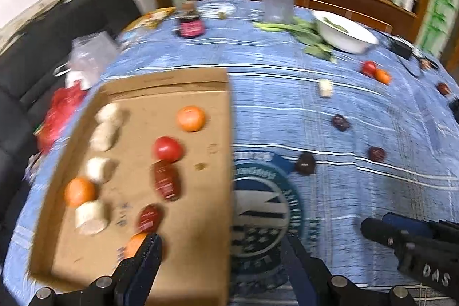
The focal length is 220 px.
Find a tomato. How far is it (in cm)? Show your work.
Position in the image: (168, 148)
Opposite edges: (153, 145), (184, 153)
Size in pixels = √((184 − 153)² + (153 − 145)²) = 32 px
True size ≈ 3.6 cm
Depth = focal length × true size ÷ size in pixels = 220 × 3.6 ÷ 32 = 24.8 cm
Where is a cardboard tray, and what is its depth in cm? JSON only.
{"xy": [208, 209], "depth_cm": 22.2}
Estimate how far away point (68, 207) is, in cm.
22.6
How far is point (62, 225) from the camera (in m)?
0.214
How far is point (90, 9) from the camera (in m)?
0.760
